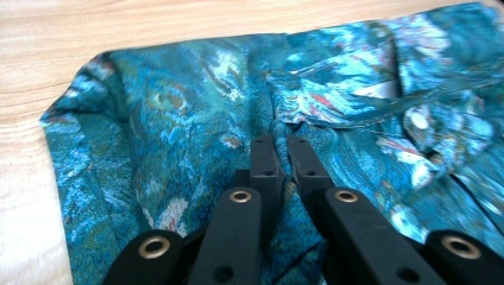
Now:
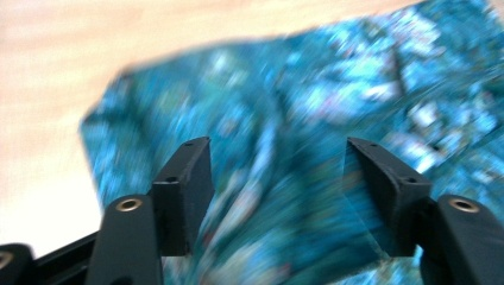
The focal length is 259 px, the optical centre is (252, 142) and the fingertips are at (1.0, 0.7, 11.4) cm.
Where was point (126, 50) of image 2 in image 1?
[105, 37]
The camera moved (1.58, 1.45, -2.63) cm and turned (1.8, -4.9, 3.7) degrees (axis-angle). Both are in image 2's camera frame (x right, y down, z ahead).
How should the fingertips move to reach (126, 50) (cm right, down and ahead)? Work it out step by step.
Same point in image 1: (105, 37)
Lens distortion: small
With the camera's turn undone = (105, 37) rotated by (-1.8, 4.9, -3.7) degrees = (129, 59)
Disparity in y = 59 - 50 = 9 px, too small to triangulate
Estimated depth ≈ 22.2 cm
Right of the camera ≈ -10.9 cm
Down from the camera ≈ -8.0 cm
Offset = (right, down, depth) - fingertips = (-10.9, -8.0, 22.2) - (1.0, 0.7, 11.4) = (-11.9, -8.7, 10.8) cm
Would closing now pinch that exact spot? no
